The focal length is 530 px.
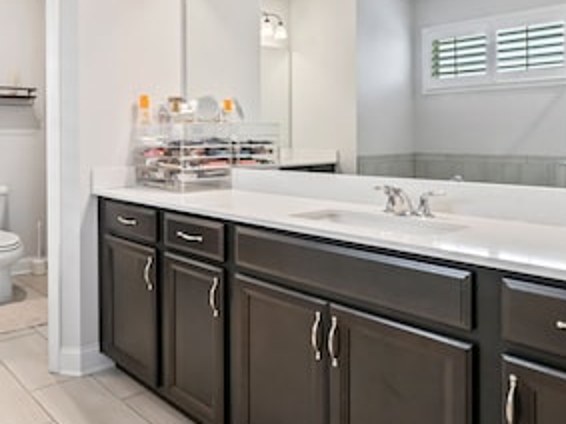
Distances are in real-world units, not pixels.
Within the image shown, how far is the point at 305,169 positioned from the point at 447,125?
651 millimetres

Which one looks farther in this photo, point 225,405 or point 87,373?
point 87,373

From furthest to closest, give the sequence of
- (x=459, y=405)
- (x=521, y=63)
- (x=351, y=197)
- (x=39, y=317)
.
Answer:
(x=39, y=317), (x=351, y=197), (x=521, y=63), (x=459, y=405)

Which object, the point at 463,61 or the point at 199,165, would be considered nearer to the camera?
the point at 463,61

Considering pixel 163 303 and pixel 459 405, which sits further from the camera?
pixel 163 303

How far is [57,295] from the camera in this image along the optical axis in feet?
8.12

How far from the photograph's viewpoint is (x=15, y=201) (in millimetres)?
3855

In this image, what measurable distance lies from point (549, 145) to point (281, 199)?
0.99 metres

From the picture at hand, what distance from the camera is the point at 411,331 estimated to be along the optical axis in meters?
1.53

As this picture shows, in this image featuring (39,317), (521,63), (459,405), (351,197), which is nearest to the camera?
(459,405)

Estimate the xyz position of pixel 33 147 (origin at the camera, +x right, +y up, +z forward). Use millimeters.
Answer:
(-2006, 501, 3895)

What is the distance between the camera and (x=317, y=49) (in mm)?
2378

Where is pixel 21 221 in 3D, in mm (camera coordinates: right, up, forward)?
(-2093, -97, 3925)

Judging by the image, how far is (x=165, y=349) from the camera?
2.25 m

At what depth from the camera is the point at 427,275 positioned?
1482 millimetres

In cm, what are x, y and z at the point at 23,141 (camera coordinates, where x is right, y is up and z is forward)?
(-207, 54, 383)

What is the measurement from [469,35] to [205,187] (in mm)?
1287

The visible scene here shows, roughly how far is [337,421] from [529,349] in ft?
1.90

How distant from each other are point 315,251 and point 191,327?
71cm

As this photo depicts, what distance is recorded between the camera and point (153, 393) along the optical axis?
2.44 metres

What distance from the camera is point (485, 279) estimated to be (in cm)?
142

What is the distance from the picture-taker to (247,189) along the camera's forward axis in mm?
2696

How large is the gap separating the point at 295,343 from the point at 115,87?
1498 mm
